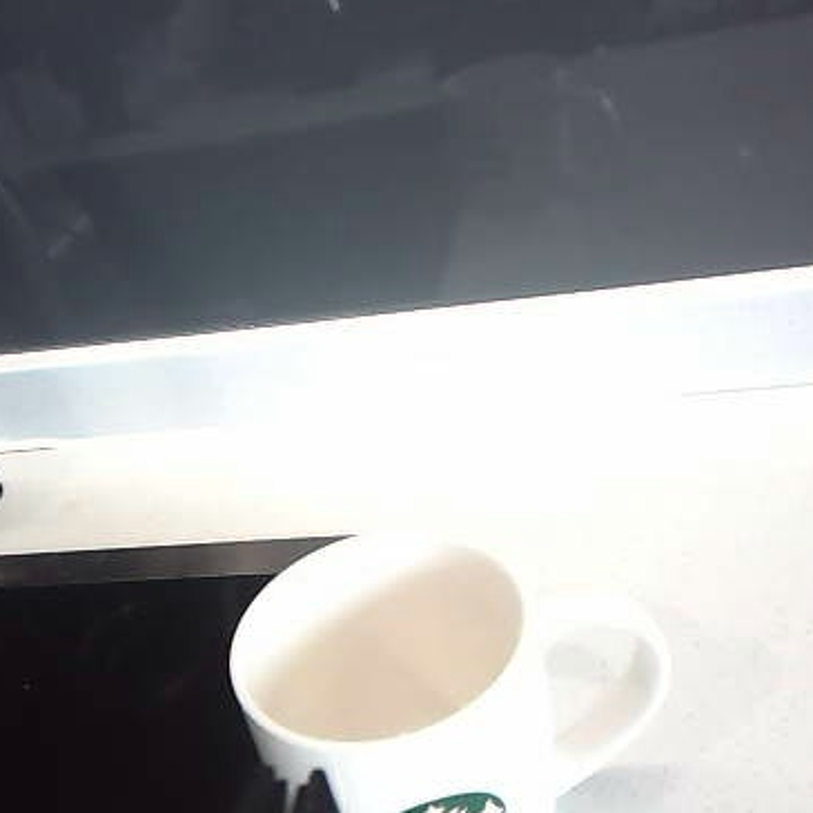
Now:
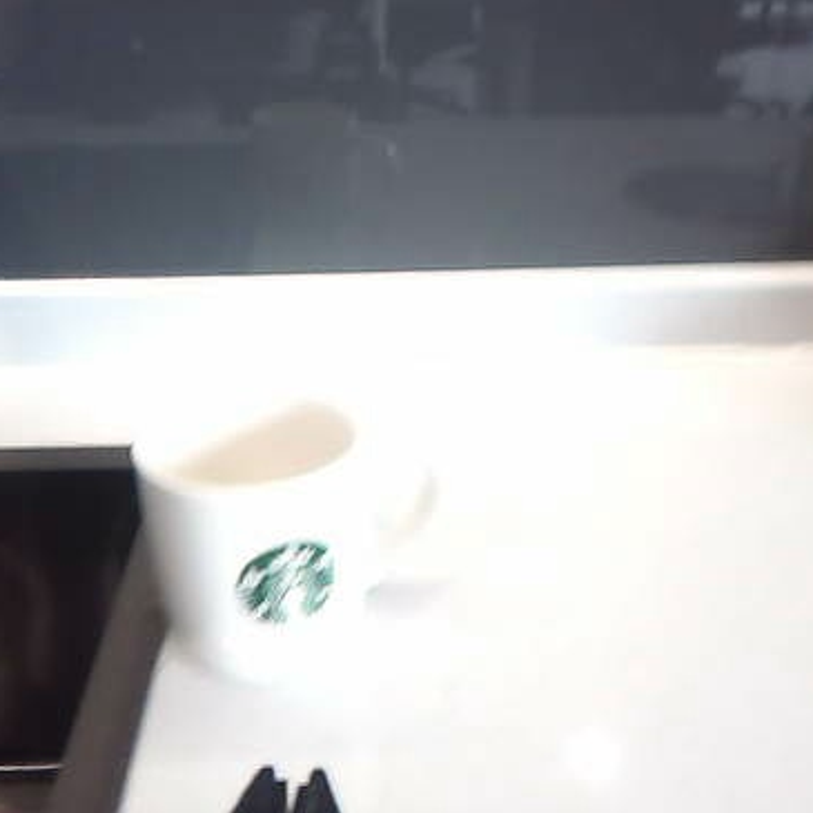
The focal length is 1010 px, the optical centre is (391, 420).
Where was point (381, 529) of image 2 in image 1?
[595, 673]
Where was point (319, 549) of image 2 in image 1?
[478, 798]
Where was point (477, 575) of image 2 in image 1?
[728, 761]
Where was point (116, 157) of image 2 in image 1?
[263, 187]
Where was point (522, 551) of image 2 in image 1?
[794, 717]
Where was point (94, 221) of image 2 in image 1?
[250, 263]
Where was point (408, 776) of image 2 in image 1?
out of view
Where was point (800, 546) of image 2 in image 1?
out of view
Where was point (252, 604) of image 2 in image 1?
out of view
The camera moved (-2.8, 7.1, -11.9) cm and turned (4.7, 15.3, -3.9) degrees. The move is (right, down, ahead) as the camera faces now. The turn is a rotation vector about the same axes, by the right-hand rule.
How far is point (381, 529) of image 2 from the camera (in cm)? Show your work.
Same point in image 1: (595, 673)
Lens distortion: small
With the camera's turn undone = (595, 673) rotated by (-4.7, -15.3, 3.9) degrees = (304, 763)
Parallax in y = 763 − 529 = 234 px
Pixels from centre = 763 − 420 = 343 px
Depth = (focal length × move down − pixels from centre × move ahead) ÷ parallax = (1010 × 7.1 − 343 × (-11.9)) ÷ 234 = (7171 − (-4081.7)) ÷ 234 = 11252.7 ÷ 234 = 48.1 cm
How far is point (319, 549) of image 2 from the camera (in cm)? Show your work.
Same point in image 1: (478, 798)
Lens distortion: small
With the camera's turn undone = (478, 798) rotated by (-4.7, -15.3, 3.9) degrees = (174, 899)
Parallax in y = 899 − 549 = 350 px
Pixels from centre = 899 − 420 = 479 px
Depth = (focal length × move down − pixels from centre × move ahead) ÷ parallax = (1010 × 7.1 − 479 × (-11.9)) ÷ 350 = (7171 − (-5700.1)) ÷ 350 = 12871.1 ÷ 350 = 36.8 cm
